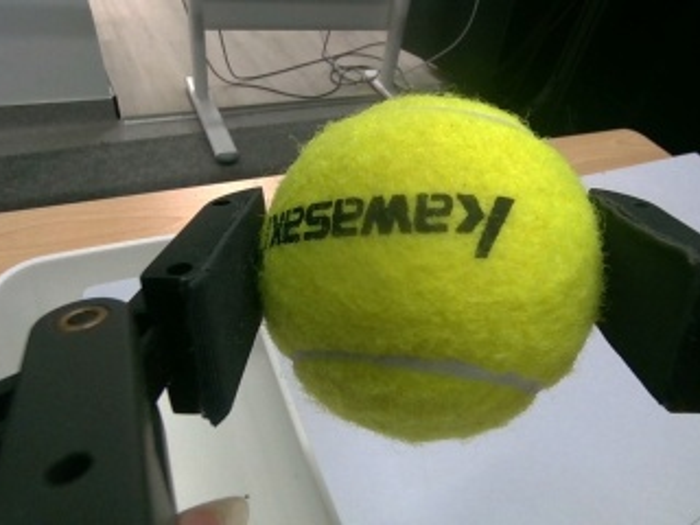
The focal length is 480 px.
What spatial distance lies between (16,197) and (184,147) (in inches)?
19.43

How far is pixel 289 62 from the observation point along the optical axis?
224.4cm

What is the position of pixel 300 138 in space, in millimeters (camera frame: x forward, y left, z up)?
(1792, 179, 460)

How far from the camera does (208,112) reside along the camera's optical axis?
5.643 feet

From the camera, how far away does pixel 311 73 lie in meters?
2.20

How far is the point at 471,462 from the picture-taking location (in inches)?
10.53

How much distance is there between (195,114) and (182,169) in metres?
0.34

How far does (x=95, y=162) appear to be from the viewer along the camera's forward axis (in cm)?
152.9

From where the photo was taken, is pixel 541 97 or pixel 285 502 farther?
pixel 541 97

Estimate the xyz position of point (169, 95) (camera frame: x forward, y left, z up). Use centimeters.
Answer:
(187.3, 68.2, 63.8)

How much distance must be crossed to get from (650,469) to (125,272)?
32.1 centimetres

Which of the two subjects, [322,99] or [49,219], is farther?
[322,99]

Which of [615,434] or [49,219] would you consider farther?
[49,219]

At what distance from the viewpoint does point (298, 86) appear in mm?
2092

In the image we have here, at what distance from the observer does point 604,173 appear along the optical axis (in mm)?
532

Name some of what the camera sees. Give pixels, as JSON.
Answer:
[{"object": "yellow tennis ball", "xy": [429, 263]}]

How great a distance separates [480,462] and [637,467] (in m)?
0.10

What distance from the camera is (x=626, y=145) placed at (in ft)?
2.11
